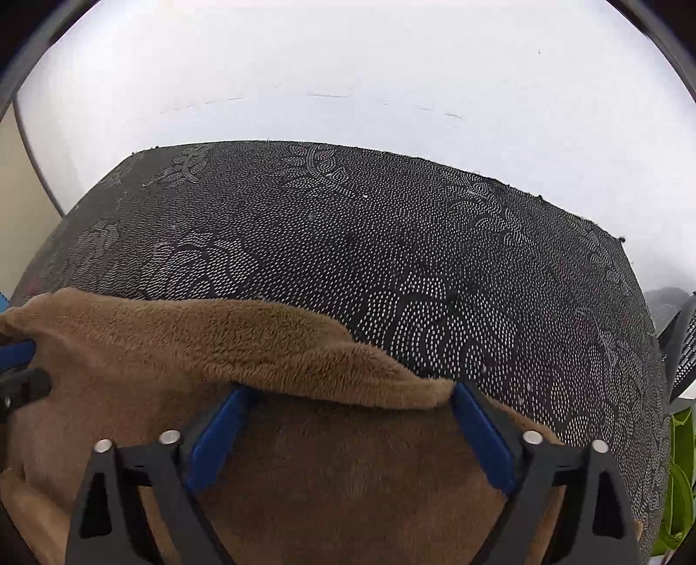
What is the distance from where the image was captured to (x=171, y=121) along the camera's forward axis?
0.816 ft

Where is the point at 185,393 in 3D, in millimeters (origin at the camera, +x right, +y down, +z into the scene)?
(-72, 39, 95)

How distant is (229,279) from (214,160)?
185 mm

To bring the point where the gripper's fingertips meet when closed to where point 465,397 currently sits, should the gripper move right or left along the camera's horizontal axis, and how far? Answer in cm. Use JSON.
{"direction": "right", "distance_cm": 4.5}

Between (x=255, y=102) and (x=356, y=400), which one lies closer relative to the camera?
(x=356, y=400)

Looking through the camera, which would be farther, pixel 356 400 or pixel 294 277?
pixel 294 277

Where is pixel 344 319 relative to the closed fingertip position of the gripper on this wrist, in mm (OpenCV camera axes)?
(-5, -28, 13)

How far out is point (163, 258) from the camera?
16.1 cm

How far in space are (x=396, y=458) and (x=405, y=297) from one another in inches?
3.47

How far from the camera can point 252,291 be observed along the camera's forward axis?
14.9 cm

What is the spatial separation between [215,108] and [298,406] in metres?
0.347

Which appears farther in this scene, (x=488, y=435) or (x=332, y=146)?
(x=332, y=146)

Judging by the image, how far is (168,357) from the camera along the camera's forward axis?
3.88 inches

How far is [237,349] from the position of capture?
103 mm

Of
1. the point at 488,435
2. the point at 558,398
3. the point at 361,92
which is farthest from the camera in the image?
the point at 361,92

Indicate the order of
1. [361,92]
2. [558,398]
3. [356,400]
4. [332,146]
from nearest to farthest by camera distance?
[356,400] → [558,398] → [361,92] → [332,146]

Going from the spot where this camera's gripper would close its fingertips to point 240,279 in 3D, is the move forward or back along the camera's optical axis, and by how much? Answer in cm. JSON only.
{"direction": "forward", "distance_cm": 2.4}

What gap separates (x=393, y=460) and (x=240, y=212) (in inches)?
7.62

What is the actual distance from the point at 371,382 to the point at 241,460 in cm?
6.3

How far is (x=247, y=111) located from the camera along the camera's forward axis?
239 millimetres

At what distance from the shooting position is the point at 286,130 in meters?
0.256

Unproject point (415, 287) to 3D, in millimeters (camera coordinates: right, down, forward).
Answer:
(38, -10, 155)

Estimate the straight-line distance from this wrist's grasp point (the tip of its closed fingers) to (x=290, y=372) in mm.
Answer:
41

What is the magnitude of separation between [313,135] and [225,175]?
11.0 centimetres

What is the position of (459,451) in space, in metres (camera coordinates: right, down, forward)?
(0.046, 0.063, 0.095)

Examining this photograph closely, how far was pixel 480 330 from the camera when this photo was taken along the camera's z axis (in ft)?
0.463

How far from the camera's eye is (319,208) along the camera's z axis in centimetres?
19.2
